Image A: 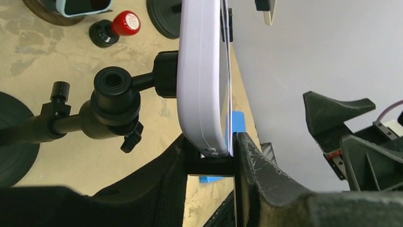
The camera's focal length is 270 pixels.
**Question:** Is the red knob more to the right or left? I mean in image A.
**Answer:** left

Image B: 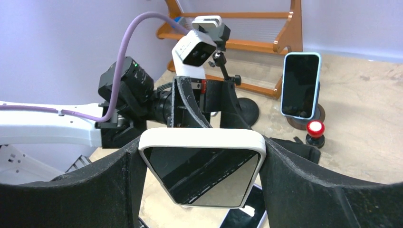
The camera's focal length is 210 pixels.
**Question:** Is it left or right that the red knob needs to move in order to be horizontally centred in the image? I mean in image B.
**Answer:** left

